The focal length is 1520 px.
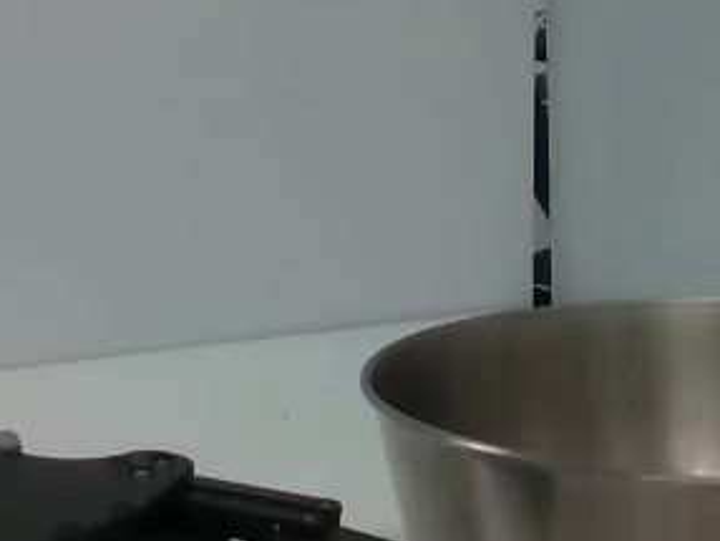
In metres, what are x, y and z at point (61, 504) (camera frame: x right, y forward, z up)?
(-0.060, 0.315, -0.047)

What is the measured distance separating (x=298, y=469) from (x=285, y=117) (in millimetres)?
308

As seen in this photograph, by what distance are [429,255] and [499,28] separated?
5.93 inches

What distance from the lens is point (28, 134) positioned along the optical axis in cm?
82.5

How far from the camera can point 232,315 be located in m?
0.897

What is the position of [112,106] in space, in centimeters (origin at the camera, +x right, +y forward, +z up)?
(-13.7, 84.3, 9.1)

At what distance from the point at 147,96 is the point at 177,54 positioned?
30mm

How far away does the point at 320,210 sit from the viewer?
91.3cm

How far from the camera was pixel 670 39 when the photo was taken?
2.853 ft

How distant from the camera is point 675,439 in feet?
1.491

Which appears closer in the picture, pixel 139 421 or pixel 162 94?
pixel 139 421

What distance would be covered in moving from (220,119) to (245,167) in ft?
0.105

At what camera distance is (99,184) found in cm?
84.7

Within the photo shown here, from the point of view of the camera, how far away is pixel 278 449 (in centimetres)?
67.1

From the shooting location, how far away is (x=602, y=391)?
1.495 ft

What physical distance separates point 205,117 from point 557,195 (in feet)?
0.828

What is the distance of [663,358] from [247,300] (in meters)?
0.467

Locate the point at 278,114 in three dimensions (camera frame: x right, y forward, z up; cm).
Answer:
(-4.8, 89.1, 9.2)

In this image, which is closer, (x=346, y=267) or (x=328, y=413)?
(x=328, y=413)

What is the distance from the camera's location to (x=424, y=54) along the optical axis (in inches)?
36.68
